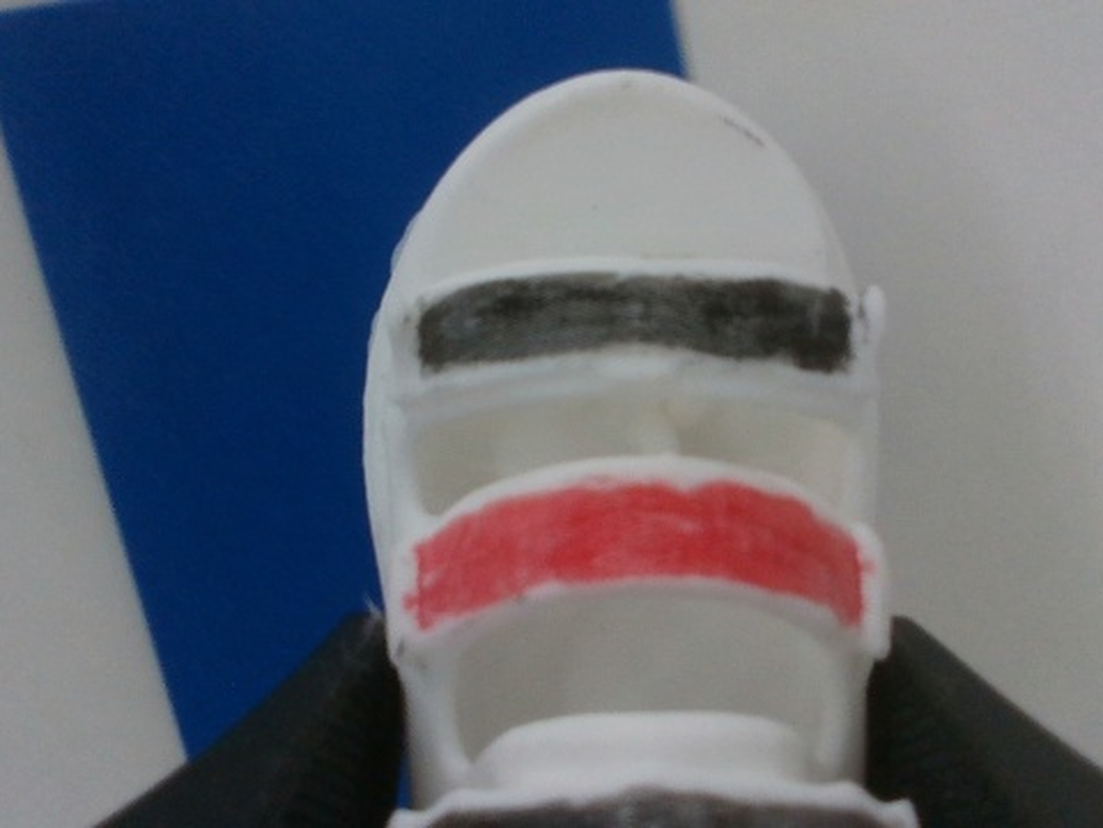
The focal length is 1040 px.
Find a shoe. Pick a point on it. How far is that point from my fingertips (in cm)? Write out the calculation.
Where the fingertips would meet: at (614, 699), depth ≈ 11.9 cm
Shoe: at (621, 461), depth ≈ 8.8 cm
Ahead = object depth - fingertip depth = 8.8 - 11.9 = -3.1 cm
Right of the fingertips ≈ -0.1 cm
Down from the fingertips ≈ -2.9 cm
Total distance = √(ahead² + right² + down²) = √((-3.1)² + (-0.1)² + (-2.9)²) = 4.2 cm
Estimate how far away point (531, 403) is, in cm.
9.1
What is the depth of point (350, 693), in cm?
9.6
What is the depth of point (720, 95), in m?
0.166
